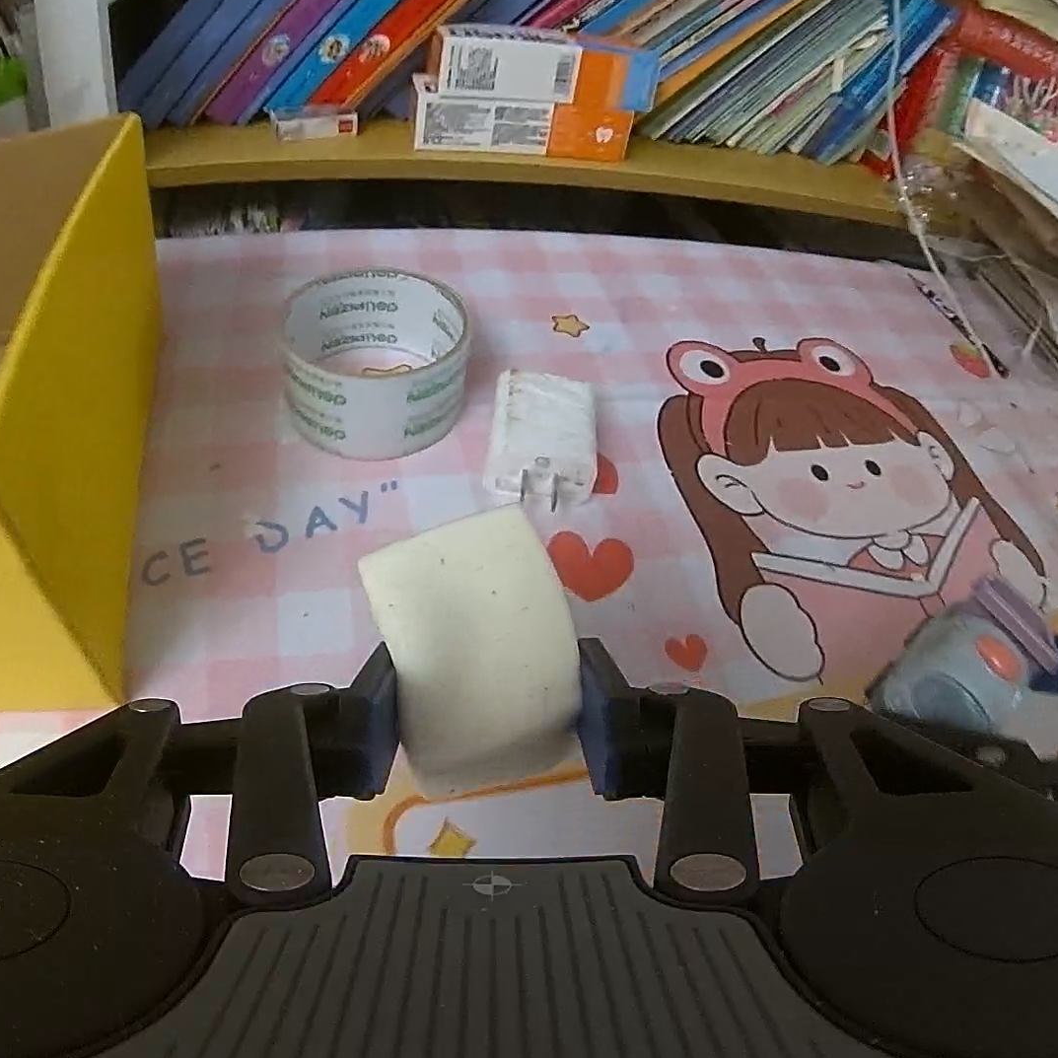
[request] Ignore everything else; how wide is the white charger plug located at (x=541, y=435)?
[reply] I'd put it at 4 centimeters.
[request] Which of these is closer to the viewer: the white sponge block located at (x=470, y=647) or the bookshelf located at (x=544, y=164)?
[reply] The white sponge block is closer.
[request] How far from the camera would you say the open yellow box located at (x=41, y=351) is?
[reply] The camera is 17 centimeters from the open yellow box located at (x=41, y=351).
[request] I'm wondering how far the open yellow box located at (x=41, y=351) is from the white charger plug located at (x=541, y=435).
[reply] ~19 centimeters
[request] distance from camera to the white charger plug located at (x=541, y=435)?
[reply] Maybe 29 centimeters.
